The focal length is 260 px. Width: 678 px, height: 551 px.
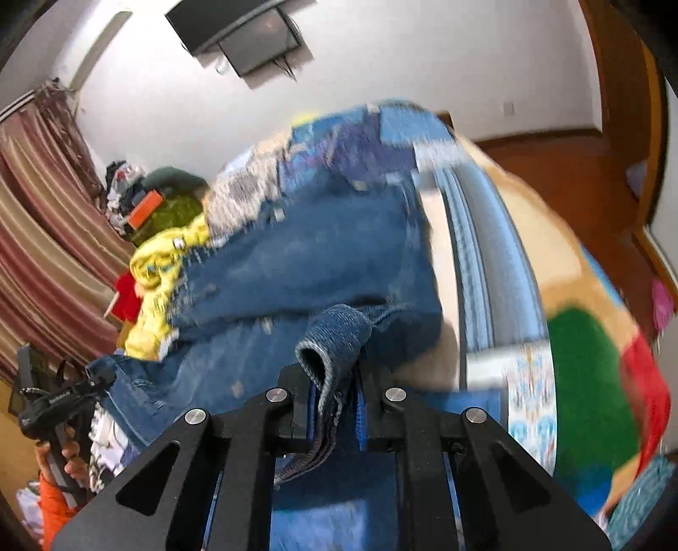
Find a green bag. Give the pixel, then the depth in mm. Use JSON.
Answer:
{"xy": [174, 203], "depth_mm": 1548}

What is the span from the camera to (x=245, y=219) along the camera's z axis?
0.698 metres

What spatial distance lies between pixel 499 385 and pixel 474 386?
23 mm

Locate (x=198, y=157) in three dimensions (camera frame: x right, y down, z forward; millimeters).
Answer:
(-940, -876, 1539)

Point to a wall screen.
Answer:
[254, 37]

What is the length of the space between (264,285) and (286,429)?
314 mm

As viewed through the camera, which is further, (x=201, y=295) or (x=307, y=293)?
(x=201, y=295)

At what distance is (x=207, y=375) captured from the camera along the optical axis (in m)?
0.296

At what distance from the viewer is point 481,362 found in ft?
0.636

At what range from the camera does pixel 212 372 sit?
297mm

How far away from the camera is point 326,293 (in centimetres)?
31.4

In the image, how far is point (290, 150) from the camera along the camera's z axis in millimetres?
719

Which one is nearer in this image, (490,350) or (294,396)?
(294,396)

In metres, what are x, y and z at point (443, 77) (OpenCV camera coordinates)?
(0.642, -1.154, 1.048)

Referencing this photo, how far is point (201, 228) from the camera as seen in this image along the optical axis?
718mm

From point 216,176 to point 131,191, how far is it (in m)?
0.645

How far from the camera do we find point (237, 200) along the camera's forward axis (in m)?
0.707

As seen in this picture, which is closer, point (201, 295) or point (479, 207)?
point (479, 207)

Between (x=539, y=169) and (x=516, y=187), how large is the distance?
4.054 feet
